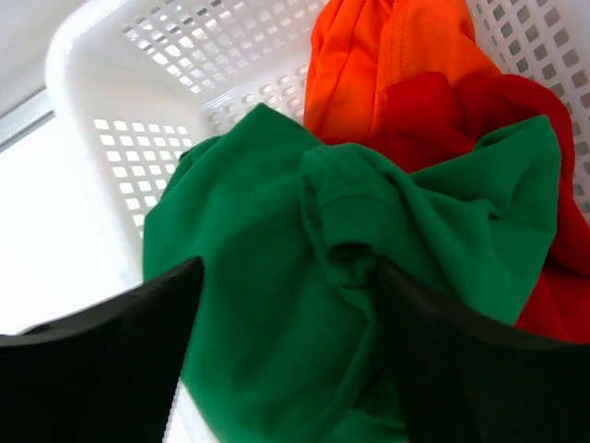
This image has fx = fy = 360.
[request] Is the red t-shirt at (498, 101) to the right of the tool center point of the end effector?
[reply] Yep
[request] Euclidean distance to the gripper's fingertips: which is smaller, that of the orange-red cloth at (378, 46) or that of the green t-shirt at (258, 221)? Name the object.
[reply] The green t-shirt
